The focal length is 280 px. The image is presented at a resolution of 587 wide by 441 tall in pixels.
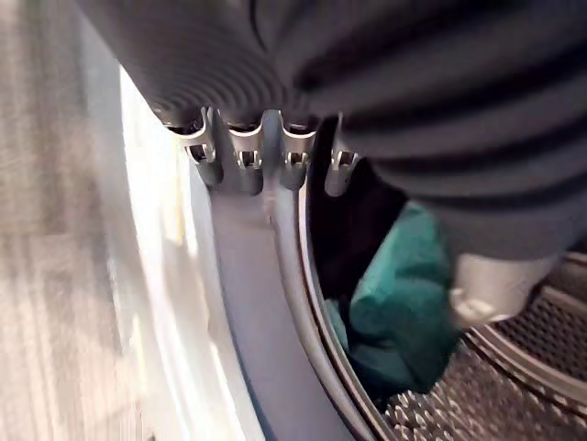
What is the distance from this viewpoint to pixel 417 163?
71 millimetres

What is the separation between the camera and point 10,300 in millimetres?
317

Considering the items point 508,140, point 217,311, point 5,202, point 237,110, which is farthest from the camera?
point 5,202

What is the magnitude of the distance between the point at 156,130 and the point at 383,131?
0.104 meters

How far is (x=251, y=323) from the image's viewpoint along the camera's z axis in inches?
4.60

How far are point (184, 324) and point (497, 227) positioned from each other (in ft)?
0.391

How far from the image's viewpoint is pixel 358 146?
0.260ft

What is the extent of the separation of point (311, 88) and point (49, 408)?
523 millimetres

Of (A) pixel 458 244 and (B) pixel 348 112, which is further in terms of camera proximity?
(A) pixel 458 244

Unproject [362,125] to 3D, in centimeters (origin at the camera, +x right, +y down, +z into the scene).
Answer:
(1.6, -2.6, 7.1)

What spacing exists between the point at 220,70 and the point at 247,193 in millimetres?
59

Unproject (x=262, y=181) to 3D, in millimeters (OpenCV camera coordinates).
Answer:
(-17, -21, 120)

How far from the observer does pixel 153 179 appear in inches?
4.96

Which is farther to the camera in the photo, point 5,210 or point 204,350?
point 5,210

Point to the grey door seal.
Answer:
[249, 304]

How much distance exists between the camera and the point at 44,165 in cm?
31.8

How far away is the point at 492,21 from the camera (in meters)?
0.043

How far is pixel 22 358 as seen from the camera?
0.336 meters
